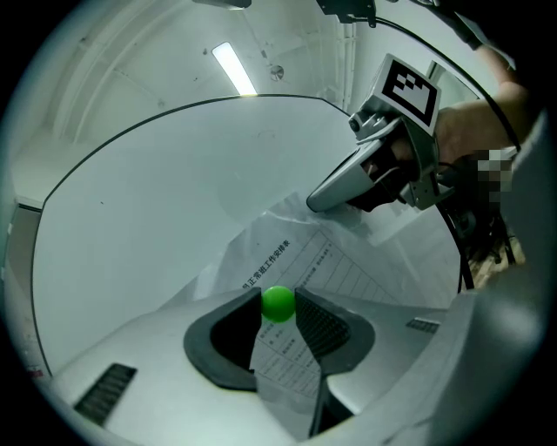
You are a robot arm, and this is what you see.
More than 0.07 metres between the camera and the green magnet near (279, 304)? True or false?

true

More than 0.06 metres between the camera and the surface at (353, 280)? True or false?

true

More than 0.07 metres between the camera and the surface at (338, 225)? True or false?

true

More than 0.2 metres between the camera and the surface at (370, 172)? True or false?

false

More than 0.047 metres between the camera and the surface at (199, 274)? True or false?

true

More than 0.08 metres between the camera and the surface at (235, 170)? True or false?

true

